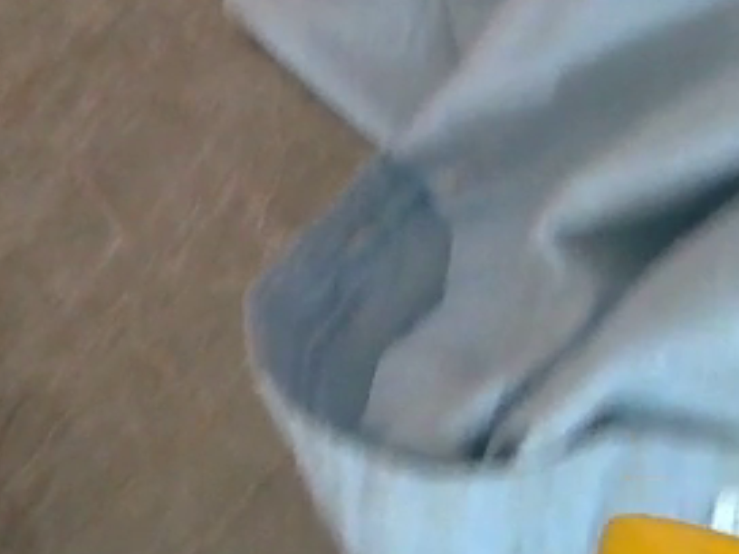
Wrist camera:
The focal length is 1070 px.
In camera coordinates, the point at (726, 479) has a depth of 21 centimeters.
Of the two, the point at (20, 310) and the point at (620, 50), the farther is the point at (20, 310).
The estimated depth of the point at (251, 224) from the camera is 36 centimeters.
